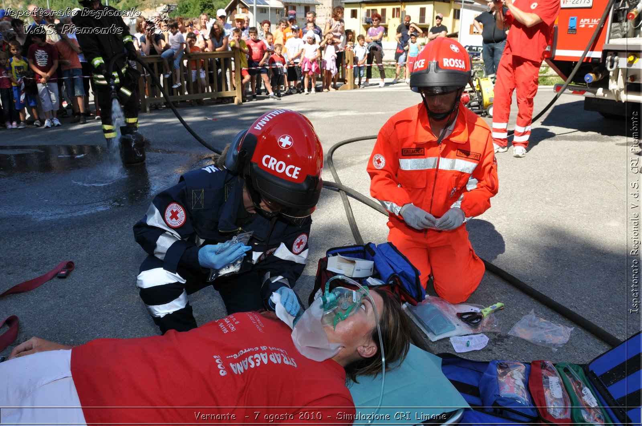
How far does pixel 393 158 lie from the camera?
362cm

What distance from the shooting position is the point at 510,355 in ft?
9.62

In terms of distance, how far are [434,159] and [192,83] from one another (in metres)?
9.77

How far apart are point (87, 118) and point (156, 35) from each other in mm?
2797

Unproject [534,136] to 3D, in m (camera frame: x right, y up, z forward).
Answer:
(3.47, 1.24, 8.00)

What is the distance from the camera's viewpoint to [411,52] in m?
16.2

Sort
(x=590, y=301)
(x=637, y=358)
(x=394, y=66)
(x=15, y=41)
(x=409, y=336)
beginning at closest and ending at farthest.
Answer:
(x=637, y=358), (x=409, y=336), (x=590, y=301), (x=15, y=41), (x=394, y=66)

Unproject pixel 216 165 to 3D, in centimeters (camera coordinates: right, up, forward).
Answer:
(-61, 28, 286)

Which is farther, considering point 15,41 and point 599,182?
point 15,41

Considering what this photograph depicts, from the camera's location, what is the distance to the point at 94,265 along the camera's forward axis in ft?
12.6

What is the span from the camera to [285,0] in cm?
5269

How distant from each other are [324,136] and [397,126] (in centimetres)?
454

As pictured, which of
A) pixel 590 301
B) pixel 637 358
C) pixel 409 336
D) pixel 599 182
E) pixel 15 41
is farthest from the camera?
pixel 15 41

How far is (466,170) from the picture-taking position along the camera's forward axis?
3.50 m

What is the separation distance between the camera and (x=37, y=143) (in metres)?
7.84

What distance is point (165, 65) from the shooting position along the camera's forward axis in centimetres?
1102

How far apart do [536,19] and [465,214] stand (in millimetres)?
3799

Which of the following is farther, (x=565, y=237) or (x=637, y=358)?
(x=565, y=237)

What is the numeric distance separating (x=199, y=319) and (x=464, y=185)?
2.10m

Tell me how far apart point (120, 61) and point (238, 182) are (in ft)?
16.9

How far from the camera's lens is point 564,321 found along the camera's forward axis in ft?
10.5

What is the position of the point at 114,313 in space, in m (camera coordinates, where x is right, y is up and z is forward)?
(-1.35, -0.66, 3.20)

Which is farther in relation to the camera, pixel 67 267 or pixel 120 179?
pixel 120 179
